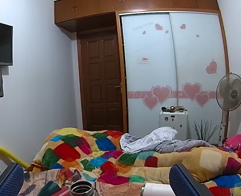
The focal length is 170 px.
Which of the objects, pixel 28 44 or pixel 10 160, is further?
pixel 28 44

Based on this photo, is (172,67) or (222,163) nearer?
(222,163)

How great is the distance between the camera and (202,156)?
2.608 feet

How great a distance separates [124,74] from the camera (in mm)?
2374

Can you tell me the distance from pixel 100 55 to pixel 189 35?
1.591 meters

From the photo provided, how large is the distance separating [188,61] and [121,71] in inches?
36.73

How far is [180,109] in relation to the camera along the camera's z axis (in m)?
2.077

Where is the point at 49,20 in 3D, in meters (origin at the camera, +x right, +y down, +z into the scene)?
(-1.037, -1.228, 2.316)

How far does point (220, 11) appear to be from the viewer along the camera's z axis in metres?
2.004

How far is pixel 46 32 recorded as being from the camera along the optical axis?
2255 millimetres

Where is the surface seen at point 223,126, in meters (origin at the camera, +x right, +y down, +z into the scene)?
(1.312, 0.313, 1.891)

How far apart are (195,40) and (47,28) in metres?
2.125

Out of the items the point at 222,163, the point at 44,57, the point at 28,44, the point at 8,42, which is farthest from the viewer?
the point at 44,57

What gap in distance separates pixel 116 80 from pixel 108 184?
2.370m

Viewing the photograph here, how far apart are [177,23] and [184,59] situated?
19.89 inches

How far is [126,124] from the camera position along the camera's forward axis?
8.022 ft

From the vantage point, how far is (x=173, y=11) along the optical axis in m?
2.164

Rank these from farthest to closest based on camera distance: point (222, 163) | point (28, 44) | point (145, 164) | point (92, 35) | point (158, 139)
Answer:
point (92, 35) > point (28, 44) > point (158, 139) > point (145, 164) > point (222, 163)

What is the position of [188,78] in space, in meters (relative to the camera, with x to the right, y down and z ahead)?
(0.931, -0.271, 2.241)

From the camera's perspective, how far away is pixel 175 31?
87.15 inches

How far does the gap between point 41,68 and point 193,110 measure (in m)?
2.127

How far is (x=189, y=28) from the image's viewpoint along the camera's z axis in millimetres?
2169

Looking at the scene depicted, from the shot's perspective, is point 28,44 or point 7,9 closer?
point 7,9
